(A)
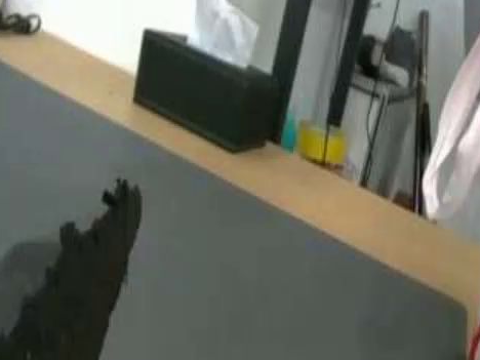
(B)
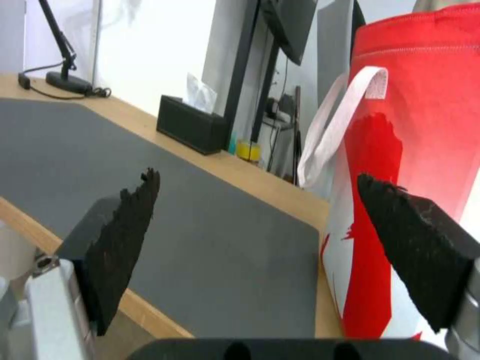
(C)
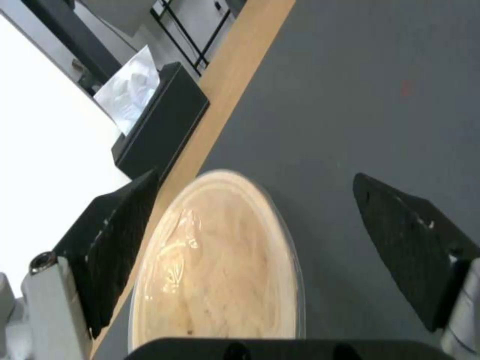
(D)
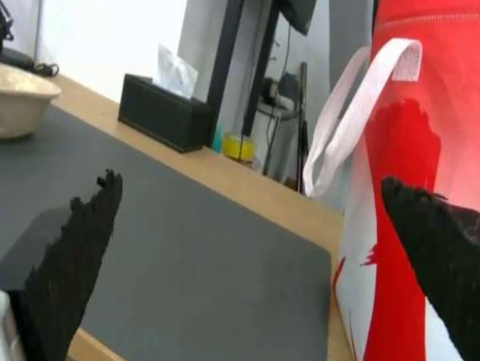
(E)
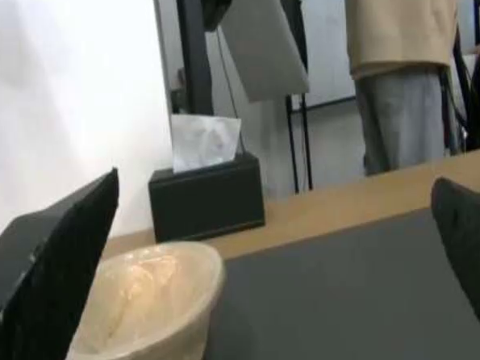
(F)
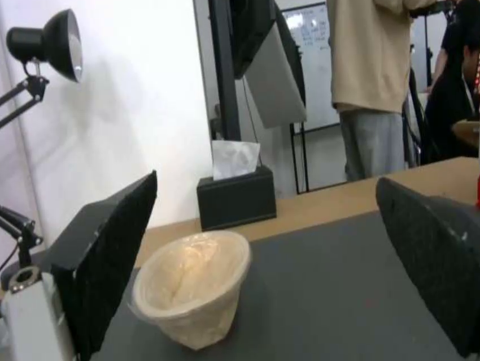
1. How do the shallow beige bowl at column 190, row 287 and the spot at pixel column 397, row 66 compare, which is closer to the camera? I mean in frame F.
the shallow beige bowl at column 190, row 287
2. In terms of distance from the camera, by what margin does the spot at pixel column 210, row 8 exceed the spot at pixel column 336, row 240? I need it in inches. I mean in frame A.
9.4 inches
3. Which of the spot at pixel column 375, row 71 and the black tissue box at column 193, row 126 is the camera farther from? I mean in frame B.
the black tissue box at column 193, row 126
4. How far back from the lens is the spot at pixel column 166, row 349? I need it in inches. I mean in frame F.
14.1 inches
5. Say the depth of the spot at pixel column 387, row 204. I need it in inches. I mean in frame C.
3.9 inches
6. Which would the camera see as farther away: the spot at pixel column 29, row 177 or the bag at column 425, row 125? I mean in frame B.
the spot at pixel column 29, row 177
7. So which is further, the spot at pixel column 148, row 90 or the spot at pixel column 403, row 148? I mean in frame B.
the spot at pixel column 148, row 90
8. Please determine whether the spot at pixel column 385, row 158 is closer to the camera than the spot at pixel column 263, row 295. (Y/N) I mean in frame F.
N
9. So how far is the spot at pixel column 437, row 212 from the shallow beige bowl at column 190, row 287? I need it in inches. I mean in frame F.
14.5 inches
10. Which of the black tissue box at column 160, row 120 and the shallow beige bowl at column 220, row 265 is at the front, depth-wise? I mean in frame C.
the shallow beige bowl
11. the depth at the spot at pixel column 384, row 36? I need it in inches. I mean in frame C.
11.3 inches
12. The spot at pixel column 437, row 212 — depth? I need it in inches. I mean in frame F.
3.5 inches
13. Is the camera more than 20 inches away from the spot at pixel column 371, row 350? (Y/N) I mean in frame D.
N
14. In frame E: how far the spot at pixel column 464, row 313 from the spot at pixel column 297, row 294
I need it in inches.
7.0 inches
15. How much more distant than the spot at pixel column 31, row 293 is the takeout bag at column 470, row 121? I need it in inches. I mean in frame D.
5.4 inches
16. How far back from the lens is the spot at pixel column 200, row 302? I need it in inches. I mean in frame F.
11.1 inches
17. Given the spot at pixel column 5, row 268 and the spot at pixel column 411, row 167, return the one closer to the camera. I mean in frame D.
the spot at pixel column 5, row 268
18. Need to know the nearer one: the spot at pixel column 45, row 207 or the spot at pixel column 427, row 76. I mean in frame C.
the spot at pixel column 427, row 76
